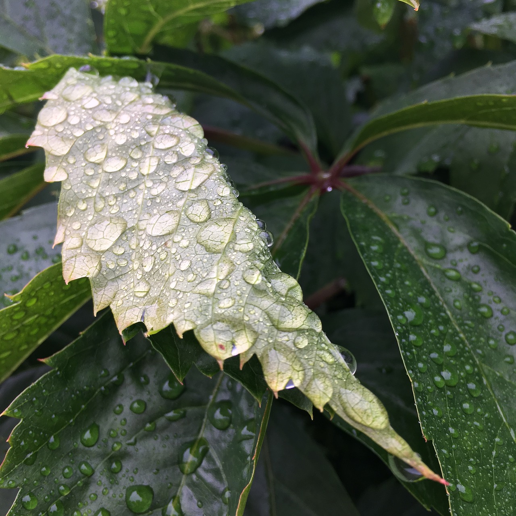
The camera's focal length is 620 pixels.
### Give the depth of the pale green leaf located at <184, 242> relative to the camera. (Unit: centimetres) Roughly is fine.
9 cm.

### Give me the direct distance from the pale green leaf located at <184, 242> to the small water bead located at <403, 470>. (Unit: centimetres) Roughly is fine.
5 cm.

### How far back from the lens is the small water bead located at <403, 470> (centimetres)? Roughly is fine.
10 cm.

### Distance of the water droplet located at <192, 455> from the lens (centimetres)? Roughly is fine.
10 cm.

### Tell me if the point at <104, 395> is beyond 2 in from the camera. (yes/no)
Yes.

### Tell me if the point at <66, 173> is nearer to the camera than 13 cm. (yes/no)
Yes.

